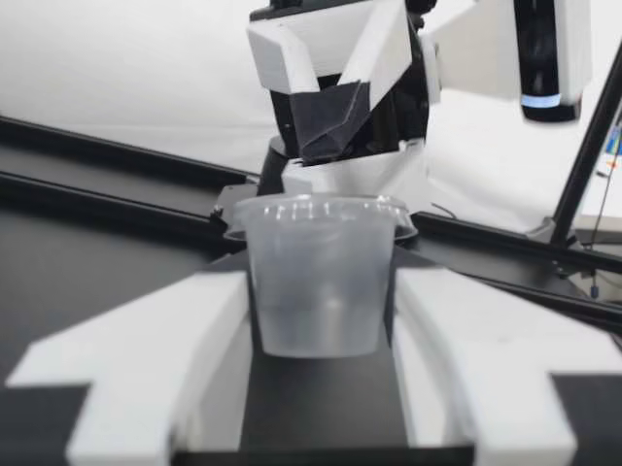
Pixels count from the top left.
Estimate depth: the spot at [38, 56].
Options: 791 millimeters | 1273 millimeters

791 millimeters

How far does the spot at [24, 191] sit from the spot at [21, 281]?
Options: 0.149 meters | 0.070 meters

0.149 meters

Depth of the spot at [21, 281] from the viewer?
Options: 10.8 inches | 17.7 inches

17.7 inches

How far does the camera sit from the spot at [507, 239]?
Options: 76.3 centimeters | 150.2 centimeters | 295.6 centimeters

76.3 centimeters

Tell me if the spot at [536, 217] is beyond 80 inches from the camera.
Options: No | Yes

No

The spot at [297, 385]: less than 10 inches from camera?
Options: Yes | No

No

